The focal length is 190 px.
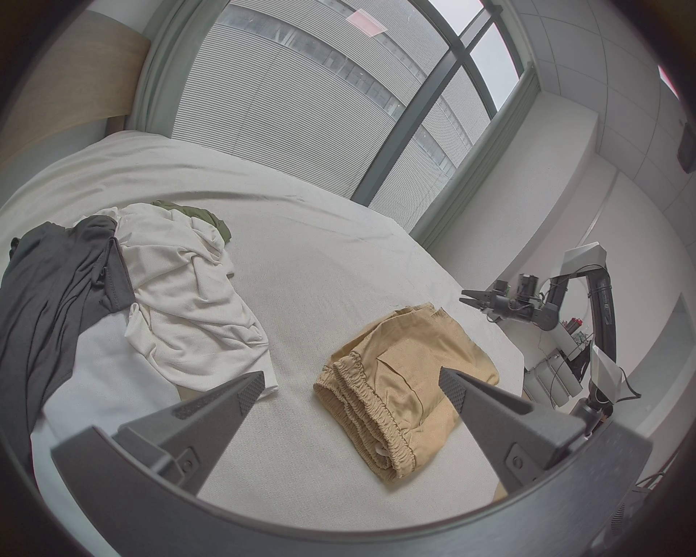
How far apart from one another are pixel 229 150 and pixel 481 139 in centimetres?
206.7

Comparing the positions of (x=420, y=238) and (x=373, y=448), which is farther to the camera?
(x=420, y=238)

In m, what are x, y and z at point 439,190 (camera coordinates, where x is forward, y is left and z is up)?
(1.639, -0.906, 0.872)

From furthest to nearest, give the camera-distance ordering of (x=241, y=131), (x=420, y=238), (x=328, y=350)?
(x=420, y=238) > (x=241, y=131) > (x=328, y=350)

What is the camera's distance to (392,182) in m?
1.40

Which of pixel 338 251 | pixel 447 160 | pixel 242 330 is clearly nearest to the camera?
pixel 242 330

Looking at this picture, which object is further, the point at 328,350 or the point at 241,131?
the point at 241,131

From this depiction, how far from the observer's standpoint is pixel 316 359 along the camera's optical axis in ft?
0.78

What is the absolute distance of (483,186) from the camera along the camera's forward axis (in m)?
1.61

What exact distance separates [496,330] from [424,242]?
123.2 centimetres

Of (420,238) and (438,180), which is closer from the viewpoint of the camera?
(438,180)

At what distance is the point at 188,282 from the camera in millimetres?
168

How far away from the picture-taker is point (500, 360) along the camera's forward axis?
55.1 cm

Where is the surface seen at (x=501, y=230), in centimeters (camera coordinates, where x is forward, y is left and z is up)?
(150.1, -152.2, 47.9)

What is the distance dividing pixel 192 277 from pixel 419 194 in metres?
1.81

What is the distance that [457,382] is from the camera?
0.232 feet

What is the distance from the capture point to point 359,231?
742mm

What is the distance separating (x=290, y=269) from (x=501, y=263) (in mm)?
1991

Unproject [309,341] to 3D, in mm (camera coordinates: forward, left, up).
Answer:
(252, 53, -88)

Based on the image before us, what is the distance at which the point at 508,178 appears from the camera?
141.0 centimetres

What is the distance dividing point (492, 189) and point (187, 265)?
7.768 feet

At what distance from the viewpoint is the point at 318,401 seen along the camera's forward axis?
0.635ft

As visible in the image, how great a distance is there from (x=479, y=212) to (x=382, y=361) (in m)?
2.10
